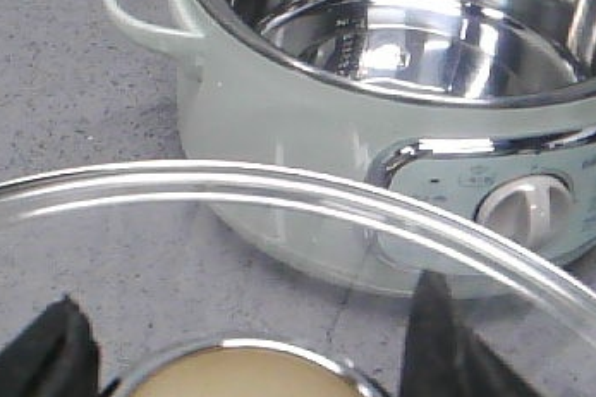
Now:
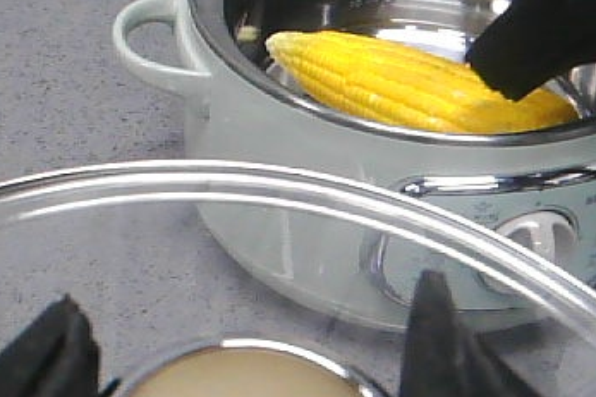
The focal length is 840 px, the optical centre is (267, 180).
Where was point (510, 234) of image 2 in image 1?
[506, 199]
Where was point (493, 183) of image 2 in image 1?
[490, 145]
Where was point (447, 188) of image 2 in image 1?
[443, 151]
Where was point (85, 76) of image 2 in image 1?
[75, 39]
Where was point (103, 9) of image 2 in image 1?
out of view
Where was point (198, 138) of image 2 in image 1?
[191, 102]
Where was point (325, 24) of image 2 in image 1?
out of view
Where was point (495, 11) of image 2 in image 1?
out of view
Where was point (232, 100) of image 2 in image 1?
[226, 61]
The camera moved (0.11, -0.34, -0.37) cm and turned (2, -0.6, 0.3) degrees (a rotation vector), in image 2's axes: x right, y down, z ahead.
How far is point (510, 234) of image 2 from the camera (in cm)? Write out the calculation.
Same point in image 1: (506, 199)
Lens distortion: small
Without the rotation = (506, 199) rotated by (-2, 0.6, -0.3) degrees = (516, 227)
Parallax in y = 227 - 234 = -7 px, too small to triangulate
Estimated depth: about 33.1 cm
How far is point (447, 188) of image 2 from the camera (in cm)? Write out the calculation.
Same point in image 1: (443, 151)
Lens distortion: small
Without the rotation = (443, 151) rotated by (-2, 0.6, -0.3) degrees = (452, 179)
Parallax in y = 179 - 188 = -9 px, too small to triangulate
Estimated depth: about 32.4 cm
